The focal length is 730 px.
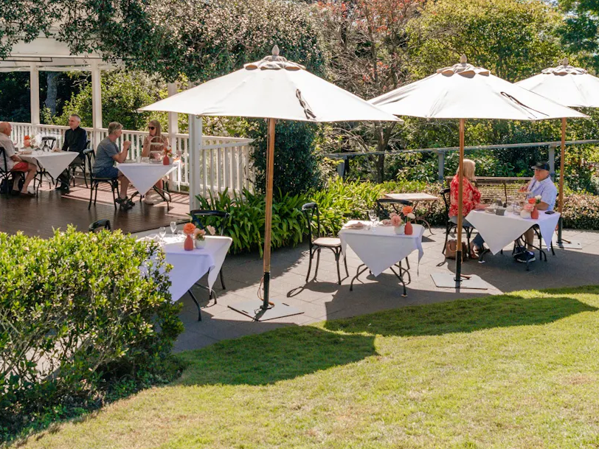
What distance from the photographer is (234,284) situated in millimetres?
7962

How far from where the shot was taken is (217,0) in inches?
399

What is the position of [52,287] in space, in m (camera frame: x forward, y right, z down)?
(4.84, -1.66, 0.42)

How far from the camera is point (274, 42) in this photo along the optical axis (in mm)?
10111

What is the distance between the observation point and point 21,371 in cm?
468

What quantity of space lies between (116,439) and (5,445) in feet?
2.15

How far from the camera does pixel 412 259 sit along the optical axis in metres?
9.18

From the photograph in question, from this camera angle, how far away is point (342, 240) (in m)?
7.88

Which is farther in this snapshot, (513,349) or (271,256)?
(271,256)

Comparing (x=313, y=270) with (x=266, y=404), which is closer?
(x=266, y=404)

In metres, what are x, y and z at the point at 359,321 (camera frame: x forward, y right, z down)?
(6.66, 0.53, 0.86)

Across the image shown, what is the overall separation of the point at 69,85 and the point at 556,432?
25174 mm

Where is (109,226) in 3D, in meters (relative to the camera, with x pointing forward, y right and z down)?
(8.76, -2.31, 0.03)

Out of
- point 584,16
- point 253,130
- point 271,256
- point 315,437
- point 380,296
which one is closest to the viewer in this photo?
point 315,437

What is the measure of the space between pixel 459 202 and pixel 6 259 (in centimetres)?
475

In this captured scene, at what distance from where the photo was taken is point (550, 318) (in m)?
6.48

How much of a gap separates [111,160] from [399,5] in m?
8.82

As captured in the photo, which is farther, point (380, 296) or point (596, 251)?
point (596, 251)

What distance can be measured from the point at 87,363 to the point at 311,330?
81.5 inches

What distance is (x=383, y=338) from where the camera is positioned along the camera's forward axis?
610cm

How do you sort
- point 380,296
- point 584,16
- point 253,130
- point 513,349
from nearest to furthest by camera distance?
point 513,349, point 380,296, point 253,130, point 584,16

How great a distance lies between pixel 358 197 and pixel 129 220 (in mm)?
3537

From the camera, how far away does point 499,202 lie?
895cm
